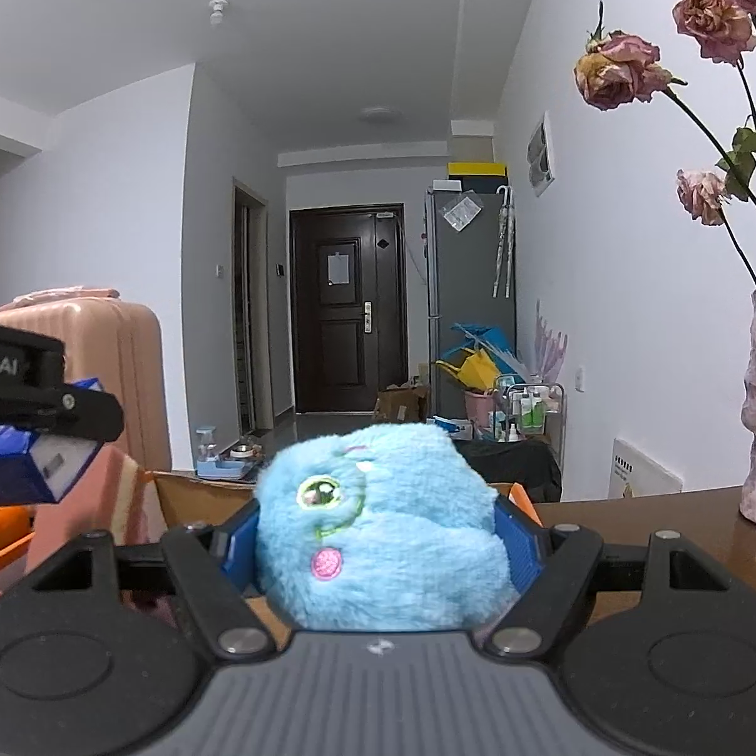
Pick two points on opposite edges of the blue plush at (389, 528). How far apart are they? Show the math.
Actual span ≈ 6.4 cm
Endpoints: (257, 536), (493, 522)
Apparent span = √((493 - 257)² + (536 - 522)²) = 236 px
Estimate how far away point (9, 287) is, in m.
2.572
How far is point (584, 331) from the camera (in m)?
1.617
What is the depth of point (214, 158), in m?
2.822
